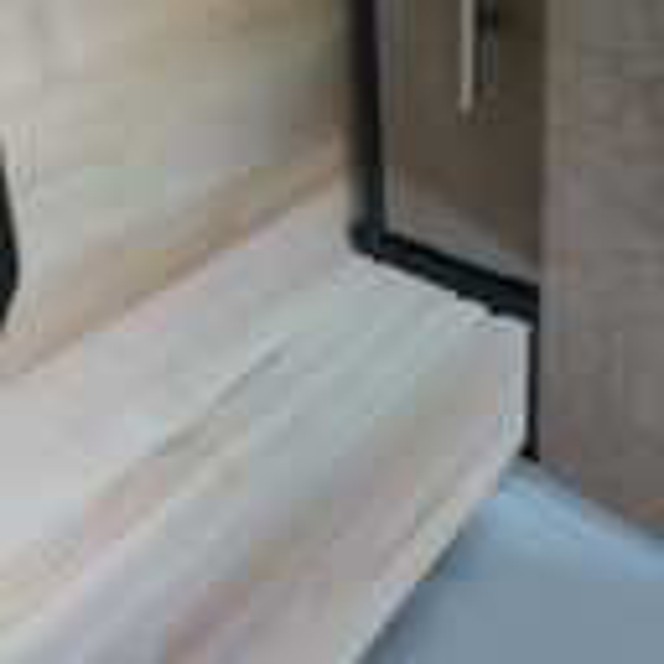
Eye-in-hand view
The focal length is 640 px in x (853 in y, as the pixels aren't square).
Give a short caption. Pale wooden surface beside a brown panel
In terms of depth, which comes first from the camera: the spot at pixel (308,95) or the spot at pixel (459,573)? the spot at pixel (308,95)
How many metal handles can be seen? There is one metal handle in view.
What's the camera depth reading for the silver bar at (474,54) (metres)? approximately 0.405 meters
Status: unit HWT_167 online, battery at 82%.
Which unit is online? Unit HWT_167
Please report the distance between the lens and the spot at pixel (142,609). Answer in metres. approximately 0.451 meters
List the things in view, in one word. Wood, handle, frame, panel
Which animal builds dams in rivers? Beavers build dams across rivers and streams.
